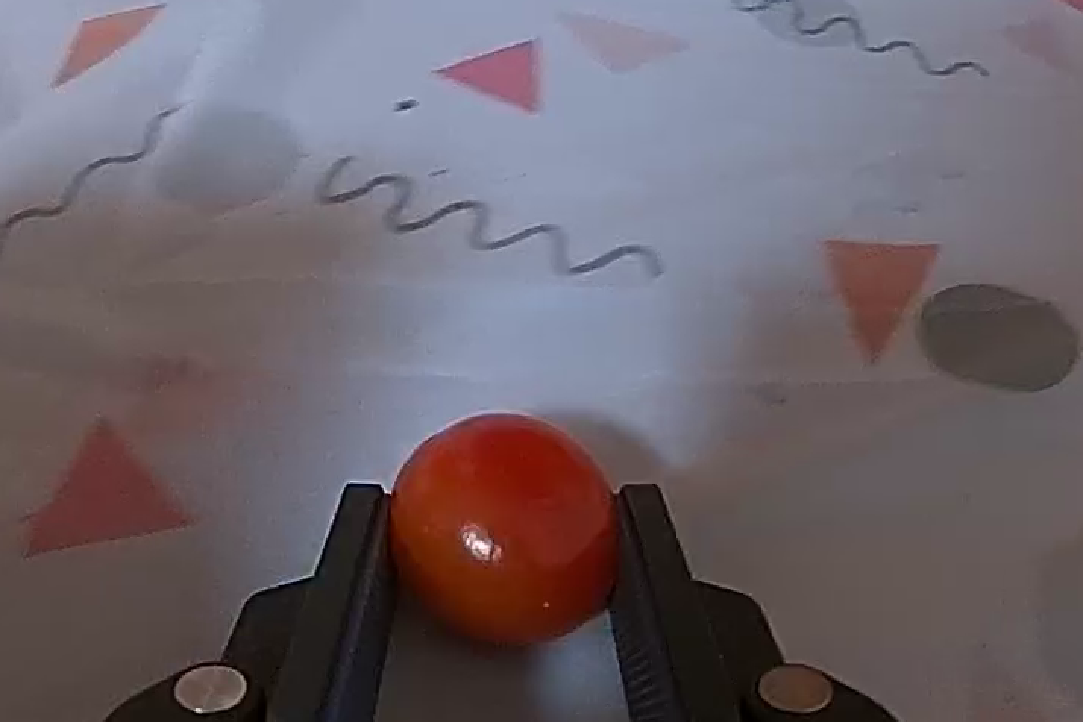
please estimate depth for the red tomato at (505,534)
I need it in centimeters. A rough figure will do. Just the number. 11
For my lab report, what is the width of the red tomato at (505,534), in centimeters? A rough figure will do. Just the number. 3
